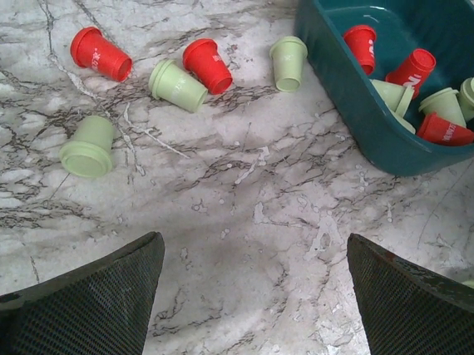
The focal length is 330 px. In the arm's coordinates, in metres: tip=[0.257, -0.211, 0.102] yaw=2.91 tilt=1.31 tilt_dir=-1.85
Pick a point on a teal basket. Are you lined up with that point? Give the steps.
Teal basket: pixel (449, 28)
Going straight down, the gripper lands at: (227, 281)
Gap right in the picture ≈ 0.220 m
Gap up in the picture ≈ 0.258 m
Picture right, in the arm's axes = (cos(yaw), sin(yaw)) = (cos(2.91), sin(2.91)) = (-0.973, 0.230)
Picture up, in the arm's axes = (-sin(yaw), cos(yaw)) = (-0.230, -0.973)
Move = gap right × picture right + gap up × picture up = 0.220 × (-0.973, 0.230) + 0.258 × (-0.230, -0.973) = (-0.273, -0.200) m
New position = tip + move = (0.257, -0.211) + (-0.273, -0.200) = (-0.016, -0.411) m
Length of the move = √((-0.273)² + (-0.200)²) = 0.338 m
Lined up (within 0.02 m)? 0.338 ≥ 0.02, so no
